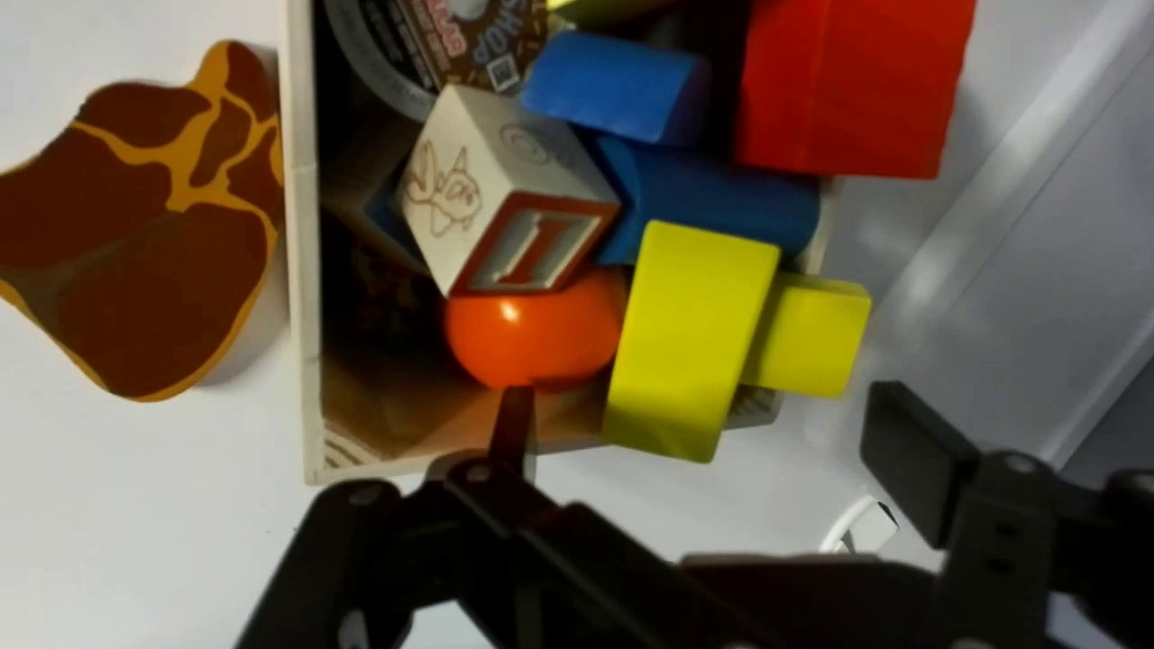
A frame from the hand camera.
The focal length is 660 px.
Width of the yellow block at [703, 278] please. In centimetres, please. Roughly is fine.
Somewhere near 3 cm.

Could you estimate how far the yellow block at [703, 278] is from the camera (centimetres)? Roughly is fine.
Maybe 14 cm.

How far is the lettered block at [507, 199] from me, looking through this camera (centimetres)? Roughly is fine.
Maybe 12 cm.

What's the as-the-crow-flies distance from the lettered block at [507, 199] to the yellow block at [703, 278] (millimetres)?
Just about 49 mm.

